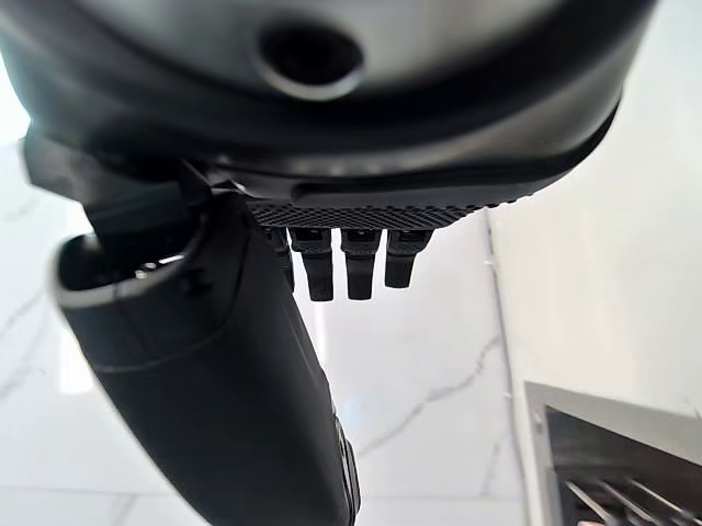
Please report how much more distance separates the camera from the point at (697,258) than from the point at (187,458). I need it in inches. About 5.2 inches.
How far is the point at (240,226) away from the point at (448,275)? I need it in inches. Looks like 19.4 inches.
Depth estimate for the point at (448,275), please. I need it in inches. Close to 20.5 inches.
